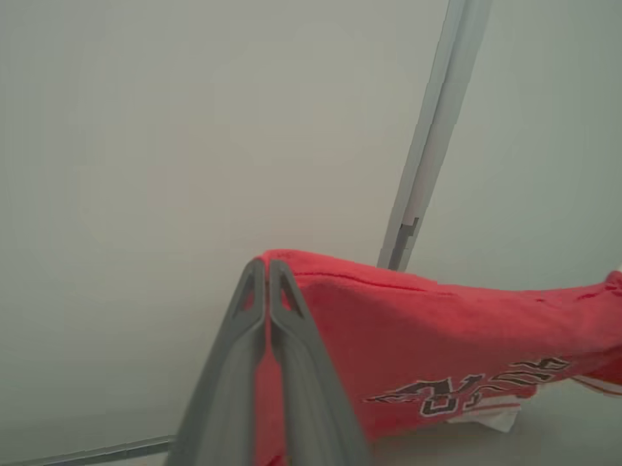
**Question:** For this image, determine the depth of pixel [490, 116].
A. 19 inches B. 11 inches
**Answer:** A

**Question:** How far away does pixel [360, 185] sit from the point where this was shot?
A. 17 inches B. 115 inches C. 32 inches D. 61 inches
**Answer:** A

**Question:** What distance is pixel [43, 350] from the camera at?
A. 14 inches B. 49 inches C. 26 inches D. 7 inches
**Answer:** A

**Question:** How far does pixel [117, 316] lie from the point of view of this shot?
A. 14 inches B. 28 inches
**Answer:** A

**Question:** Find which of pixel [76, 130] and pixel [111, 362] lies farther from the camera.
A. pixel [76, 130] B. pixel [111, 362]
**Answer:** B

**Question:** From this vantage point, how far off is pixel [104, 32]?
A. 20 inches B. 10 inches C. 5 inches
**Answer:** B

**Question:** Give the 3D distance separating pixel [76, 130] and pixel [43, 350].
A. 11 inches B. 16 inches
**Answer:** A

